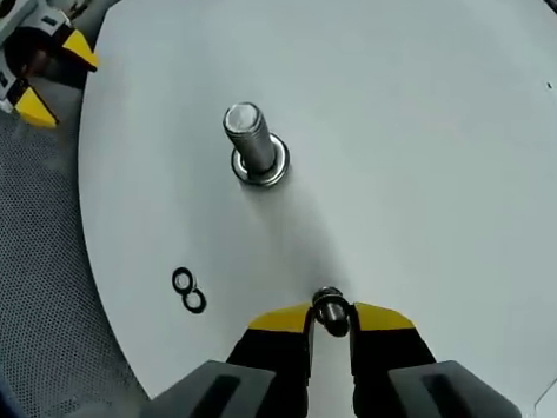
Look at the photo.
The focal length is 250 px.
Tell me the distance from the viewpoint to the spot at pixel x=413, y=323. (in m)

0.142

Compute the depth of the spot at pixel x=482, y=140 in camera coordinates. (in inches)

6.2

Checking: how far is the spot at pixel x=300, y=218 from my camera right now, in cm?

16.3

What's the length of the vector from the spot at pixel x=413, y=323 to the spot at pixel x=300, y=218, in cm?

10.9

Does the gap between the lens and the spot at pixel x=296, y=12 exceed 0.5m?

no

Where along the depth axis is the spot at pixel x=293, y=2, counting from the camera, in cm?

20.6

